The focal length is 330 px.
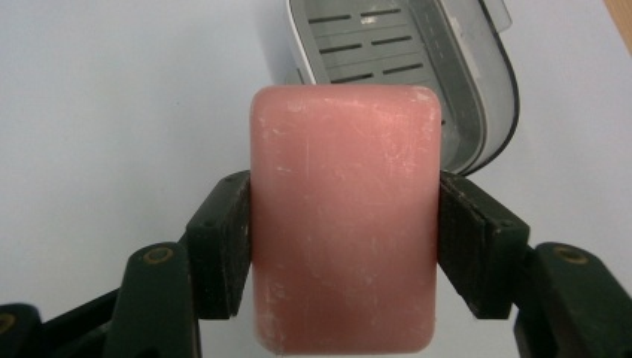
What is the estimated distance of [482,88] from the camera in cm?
17.7

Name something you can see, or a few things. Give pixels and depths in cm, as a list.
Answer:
- pink soap bar (345,224): 7.5 cm

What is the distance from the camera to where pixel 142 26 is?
197 mm

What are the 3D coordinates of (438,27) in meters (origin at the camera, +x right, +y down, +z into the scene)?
(0.071, -0.086, 0.184)

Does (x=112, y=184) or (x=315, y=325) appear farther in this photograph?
(x=112, y=184)

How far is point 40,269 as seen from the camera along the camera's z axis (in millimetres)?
177

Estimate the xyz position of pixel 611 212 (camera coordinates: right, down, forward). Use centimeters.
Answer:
(17.5, 2.0, 19.0)

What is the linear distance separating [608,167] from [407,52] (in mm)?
140

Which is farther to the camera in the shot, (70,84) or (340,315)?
(70,84)

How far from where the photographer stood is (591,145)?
0.195 meters

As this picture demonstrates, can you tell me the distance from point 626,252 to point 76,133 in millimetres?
327

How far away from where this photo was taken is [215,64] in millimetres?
194

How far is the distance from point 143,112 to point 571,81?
0.261 meters

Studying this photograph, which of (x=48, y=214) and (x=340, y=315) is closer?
(x=340, y=315)

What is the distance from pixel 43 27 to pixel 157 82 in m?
0.078

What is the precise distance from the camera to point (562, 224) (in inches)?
7.40

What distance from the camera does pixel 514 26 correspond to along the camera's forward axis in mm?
204

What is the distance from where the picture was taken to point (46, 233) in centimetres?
17.9
